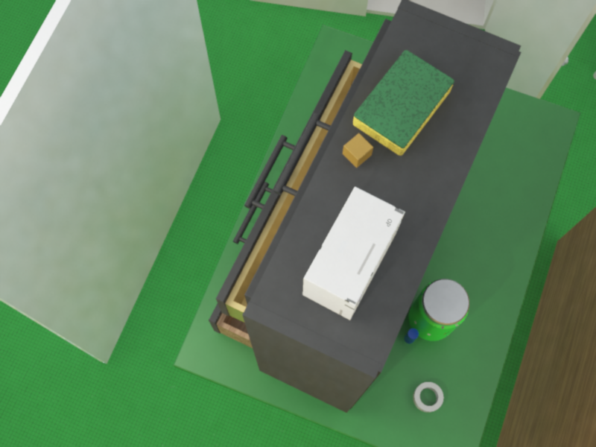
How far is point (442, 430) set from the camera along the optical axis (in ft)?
4.35

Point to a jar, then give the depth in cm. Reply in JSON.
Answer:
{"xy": [439, 309], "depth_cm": 124.7}

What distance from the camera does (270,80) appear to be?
2.30 meters

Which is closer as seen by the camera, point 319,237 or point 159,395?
point 319,237

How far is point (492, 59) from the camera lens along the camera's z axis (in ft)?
3.28

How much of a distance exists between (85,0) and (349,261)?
2.189 ft

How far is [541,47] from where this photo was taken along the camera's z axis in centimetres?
193.3

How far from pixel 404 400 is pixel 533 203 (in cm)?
44.6

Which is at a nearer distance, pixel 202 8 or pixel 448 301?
pixel 448 301

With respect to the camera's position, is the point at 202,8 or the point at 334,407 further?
the point at 202,8

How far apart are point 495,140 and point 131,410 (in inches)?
45.42

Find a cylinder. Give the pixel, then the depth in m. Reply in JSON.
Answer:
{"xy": [411, 336], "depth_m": 1.326}

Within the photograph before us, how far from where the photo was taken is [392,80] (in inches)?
37.72

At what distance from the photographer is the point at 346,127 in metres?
0.97

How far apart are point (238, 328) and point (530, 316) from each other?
1.03 meters

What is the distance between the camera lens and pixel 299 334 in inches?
34.86

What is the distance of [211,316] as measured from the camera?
49.91 inches

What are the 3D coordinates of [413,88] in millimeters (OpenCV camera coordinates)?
(144, -168, 955)

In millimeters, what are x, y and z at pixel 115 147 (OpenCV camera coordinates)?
(-367, -153, 1545)
